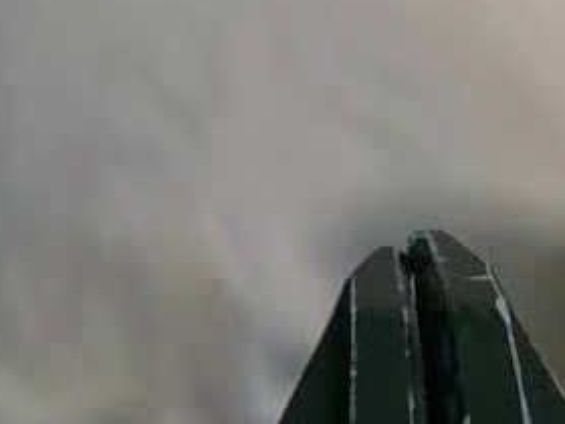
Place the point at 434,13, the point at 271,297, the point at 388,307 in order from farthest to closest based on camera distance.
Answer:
1. the point at 434,13
2. the point at 271,297
3. the point at 388,307

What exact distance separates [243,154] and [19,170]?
5.4 cm

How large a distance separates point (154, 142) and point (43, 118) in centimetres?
3.1

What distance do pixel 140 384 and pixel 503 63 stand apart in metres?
0.12

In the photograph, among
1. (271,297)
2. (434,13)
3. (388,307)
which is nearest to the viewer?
(388,307)

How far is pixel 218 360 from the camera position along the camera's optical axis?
169mm

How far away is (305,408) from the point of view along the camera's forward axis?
0.08m

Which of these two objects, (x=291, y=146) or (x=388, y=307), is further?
(x=291, y=146)

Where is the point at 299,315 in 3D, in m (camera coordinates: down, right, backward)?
(0.021, 0.004, -0.171)

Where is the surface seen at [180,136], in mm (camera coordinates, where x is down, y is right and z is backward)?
(-18, -24, -200)

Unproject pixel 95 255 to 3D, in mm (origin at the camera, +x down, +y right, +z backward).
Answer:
(9, -40, -184)

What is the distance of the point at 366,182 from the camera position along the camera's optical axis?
189 millimetres

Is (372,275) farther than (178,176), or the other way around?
(178,176)

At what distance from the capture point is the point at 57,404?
0.17m

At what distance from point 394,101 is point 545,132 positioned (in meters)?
0.04

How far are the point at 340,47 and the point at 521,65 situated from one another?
0.05m

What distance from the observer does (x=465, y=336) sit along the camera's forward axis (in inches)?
3.18

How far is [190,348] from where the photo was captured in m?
0.17

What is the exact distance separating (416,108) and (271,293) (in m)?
0.06

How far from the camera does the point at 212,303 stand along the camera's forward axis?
0.17 meters

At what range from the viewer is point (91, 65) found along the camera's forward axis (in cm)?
21.8

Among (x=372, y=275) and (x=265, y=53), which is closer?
(x=372, y=275)

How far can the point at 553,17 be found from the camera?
0.23 meters
